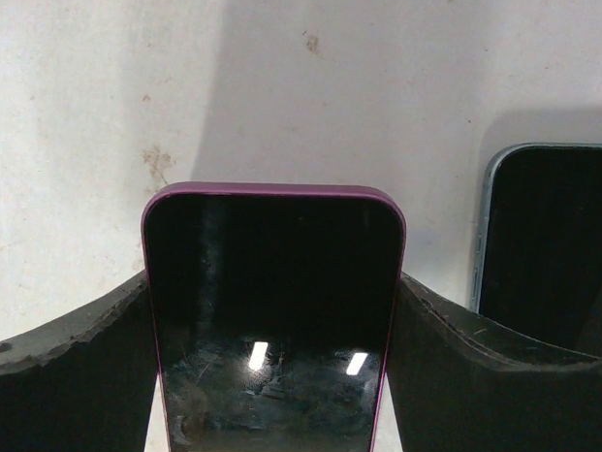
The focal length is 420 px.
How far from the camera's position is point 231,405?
0.432 ft

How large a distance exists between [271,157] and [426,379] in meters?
0.090

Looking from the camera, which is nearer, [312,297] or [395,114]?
[312,297]

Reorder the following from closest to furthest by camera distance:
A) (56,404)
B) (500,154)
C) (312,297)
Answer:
1. (56,404)
2. (312,297)
3. (500,154)

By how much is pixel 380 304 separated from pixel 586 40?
10.9cm

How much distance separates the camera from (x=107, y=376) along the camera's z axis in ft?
0.297

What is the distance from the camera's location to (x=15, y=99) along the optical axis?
0.158 meters

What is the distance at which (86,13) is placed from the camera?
0.151 m

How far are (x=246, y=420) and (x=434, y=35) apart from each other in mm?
142

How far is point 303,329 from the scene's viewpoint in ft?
0.399

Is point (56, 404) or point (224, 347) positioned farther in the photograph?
point (224, 347)

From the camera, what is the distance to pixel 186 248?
0.111 metres

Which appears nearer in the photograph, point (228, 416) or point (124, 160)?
point (228, 416)

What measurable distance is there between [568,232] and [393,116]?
0.068 m

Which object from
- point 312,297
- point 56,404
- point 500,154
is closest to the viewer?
point 56,404

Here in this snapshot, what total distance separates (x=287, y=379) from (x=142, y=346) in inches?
1.75

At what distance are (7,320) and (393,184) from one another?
0.557 feet

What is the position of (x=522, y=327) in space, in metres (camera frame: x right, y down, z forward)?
(0.075, 0.034, 0.146)

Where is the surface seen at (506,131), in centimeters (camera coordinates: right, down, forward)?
(6.9, -3.2, 14.5)

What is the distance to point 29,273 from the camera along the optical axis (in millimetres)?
167

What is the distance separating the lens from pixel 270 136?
15.1cm

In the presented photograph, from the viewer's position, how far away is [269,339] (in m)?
0.123

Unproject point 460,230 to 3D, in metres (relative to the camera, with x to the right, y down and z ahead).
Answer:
(0.056, 0.002, 0.150)
